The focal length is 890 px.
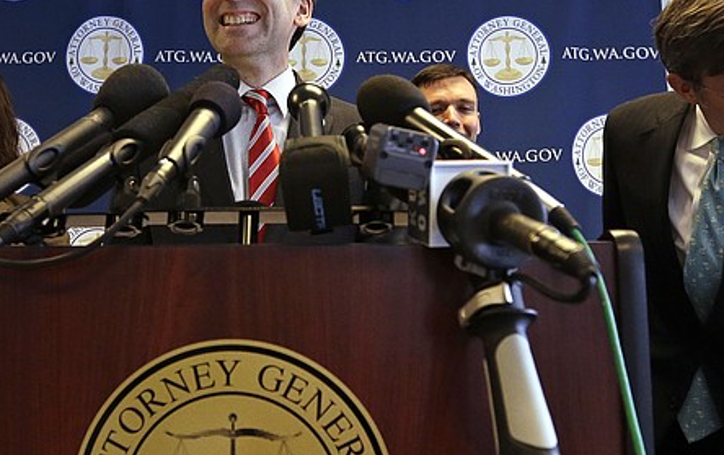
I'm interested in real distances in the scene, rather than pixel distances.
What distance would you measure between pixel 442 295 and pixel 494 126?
282cm

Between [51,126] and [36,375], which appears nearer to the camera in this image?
[36,375]

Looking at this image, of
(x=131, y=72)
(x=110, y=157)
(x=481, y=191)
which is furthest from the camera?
(x=131, y=72)

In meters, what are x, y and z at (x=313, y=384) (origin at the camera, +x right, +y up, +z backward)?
(-0.04, -0.12, -0.67)

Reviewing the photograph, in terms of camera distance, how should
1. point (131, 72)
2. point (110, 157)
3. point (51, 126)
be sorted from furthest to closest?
point (51, 126)
point (131, 72)
point (110, 157)

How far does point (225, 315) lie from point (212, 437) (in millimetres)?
93

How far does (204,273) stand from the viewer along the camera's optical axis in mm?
680

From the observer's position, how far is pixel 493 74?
136 inches

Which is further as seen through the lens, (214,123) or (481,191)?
(214,123)

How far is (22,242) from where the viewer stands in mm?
709

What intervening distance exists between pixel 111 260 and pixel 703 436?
3.38 ft

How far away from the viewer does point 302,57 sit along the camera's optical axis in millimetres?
3469

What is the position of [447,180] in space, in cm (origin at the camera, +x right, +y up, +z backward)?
(6, 3, -65)

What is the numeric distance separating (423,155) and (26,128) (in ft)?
9.93

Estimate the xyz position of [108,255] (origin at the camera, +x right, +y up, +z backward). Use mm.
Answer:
(-200, -22, -685)

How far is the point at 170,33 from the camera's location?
3465 mm

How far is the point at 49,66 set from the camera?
3377mm

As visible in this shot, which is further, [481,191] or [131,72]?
[131,72]

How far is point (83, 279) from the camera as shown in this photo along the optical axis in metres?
0.68

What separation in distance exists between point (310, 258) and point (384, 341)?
8cm

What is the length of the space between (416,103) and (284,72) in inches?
32.1

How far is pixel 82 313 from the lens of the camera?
68 centimetres

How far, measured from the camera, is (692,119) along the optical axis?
1.47 metres
